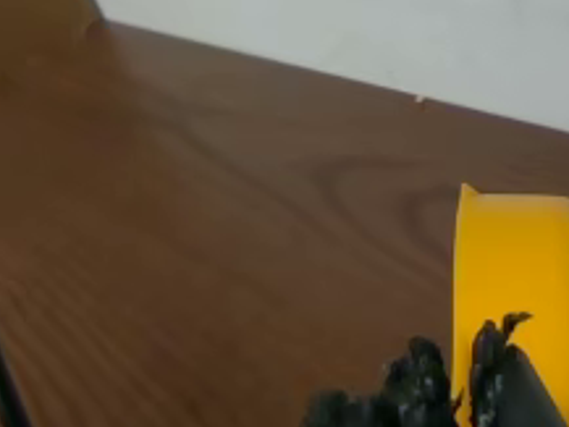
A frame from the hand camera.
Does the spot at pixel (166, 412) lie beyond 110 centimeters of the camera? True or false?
false
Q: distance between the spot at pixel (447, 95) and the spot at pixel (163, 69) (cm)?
Approximately 34.1 centimeters.
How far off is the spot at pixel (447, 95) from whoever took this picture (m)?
Close to 0.615 meters.
